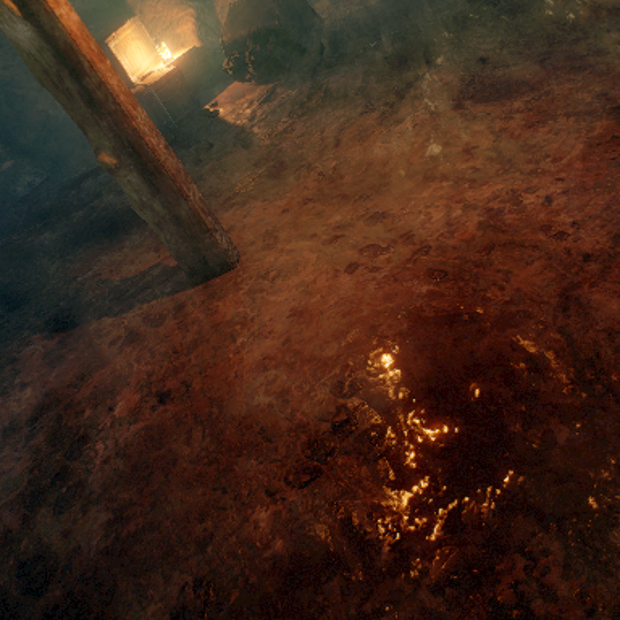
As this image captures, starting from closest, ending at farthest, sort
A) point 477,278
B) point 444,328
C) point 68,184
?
point 444,328 → point 477,278 → point 68,184

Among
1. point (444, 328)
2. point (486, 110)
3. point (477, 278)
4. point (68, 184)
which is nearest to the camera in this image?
point (444, 328)

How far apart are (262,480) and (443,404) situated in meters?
1.09

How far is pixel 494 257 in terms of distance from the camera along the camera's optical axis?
339cm

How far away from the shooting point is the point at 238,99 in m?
8.97

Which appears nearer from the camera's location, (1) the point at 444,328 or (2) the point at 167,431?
(1) the point at 444,328

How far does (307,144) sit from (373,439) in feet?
14.0

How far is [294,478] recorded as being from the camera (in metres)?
2.91

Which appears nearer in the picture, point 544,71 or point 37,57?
point 37,57

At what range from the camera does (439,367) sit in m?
2.97

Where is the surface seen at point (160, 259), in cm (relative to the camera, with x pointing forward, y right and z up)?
(572, -164, 58)

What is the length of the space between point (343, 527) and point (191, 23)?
11.3 m

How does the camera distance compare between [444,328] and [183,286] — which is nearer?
[444,328]

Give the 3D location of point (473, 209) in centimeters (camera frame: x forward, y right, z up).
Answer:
(387, 126, 78)

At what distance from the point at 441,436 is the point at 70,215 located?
7074mm

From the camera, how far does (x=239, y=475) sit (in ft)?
10.2

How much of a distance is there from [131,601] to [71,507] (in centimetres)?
100

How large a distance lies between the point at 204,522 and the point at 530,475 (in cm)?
172

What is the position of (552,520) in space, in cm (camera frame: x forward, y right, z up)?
(223, 102, -87)

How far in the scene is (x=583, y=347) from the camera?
2675 mm

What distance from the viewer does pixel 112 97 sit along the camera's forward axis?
12.3 feet

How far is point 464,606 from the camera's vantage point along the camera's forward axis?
214 centimetres

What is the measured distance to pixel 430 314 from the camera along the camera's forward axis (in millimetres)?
3234
